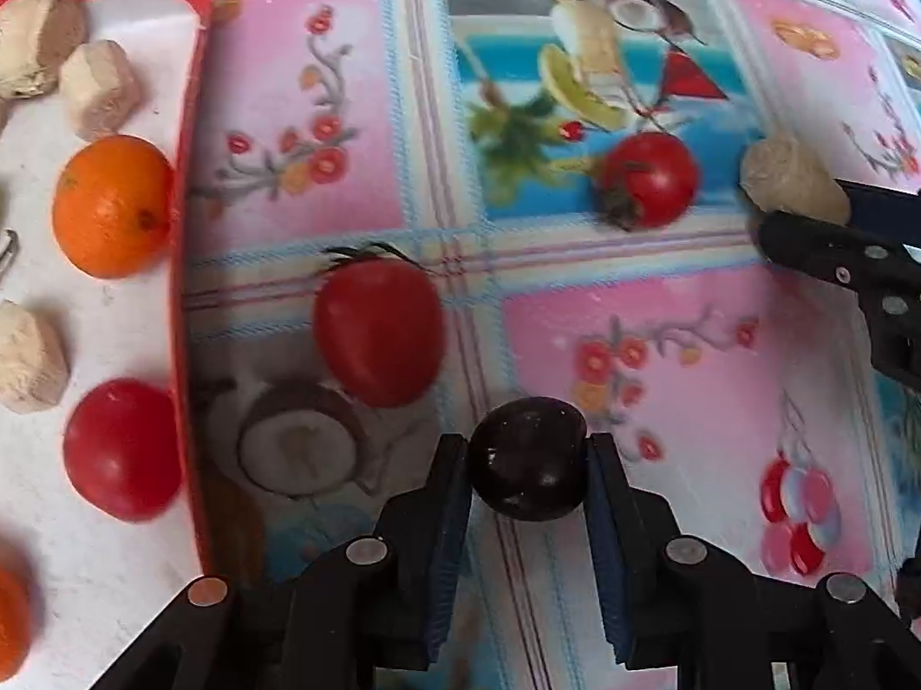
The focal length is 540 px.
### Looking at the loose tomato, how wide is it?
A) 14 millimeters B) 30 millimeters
B

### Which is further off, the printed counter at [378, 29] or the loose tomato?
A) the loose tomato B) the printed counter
B

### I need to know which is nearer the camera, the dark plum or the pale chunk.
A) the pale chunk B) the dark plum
B

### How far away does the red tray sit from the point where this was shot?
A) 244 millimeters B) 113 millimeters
B

